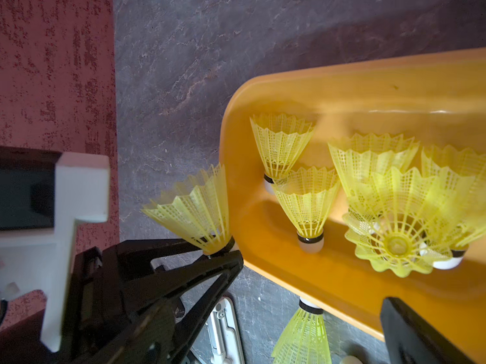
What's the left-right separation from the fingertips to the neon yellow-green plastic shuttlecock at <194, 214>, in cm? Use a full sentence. Measured sideways from the fingers, the position of the neon yellow-green plastic shuttlecock at <194, 214> is 6.1 cm to the left.
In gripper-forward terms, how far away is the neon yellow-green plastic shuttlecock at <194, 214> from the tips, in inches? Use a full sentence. The axial distance from the jaws to the neon yellow-green plastic shuttlecock at <194, 214> is 2.9 in.
